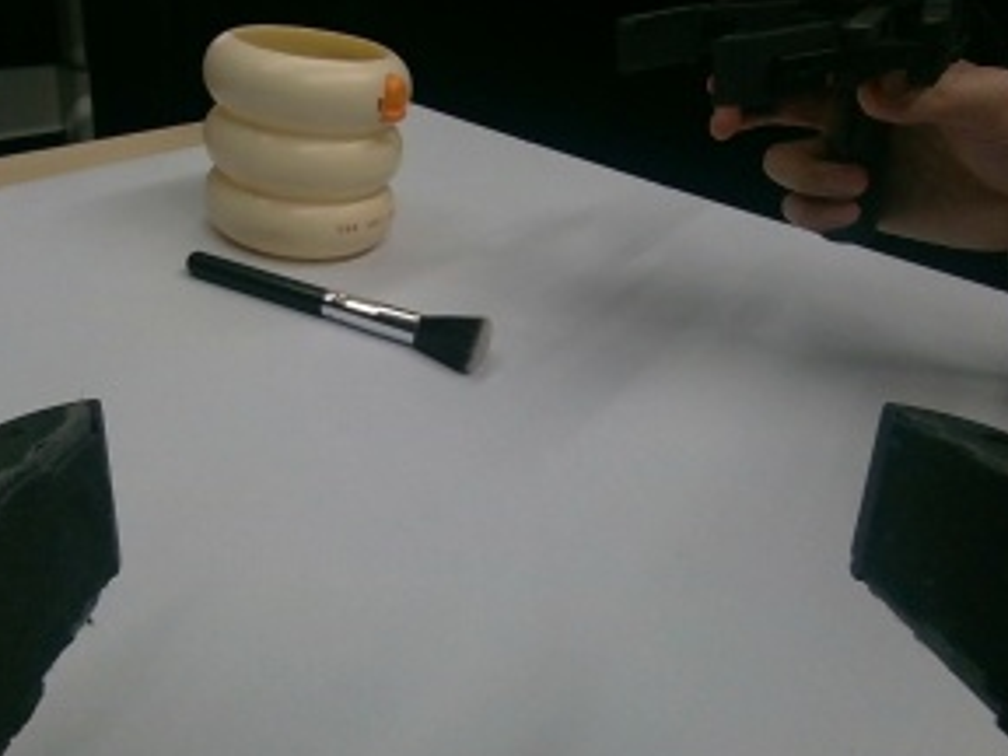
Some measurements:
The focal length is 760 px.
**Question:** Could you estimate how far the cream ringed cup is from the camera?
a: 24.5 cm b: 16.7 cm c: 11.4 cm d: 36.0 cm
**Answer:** d

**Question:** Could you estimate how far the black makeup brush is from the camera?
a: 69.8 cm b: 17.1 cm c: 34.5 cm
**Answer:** c

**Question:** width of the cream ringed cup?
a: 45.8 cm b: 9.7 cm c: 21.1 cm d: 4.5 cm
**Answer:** b

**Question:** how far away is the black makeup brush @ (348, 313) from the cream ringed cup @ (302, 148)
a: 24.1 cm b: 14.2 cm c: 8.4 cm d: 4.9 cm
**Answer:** c

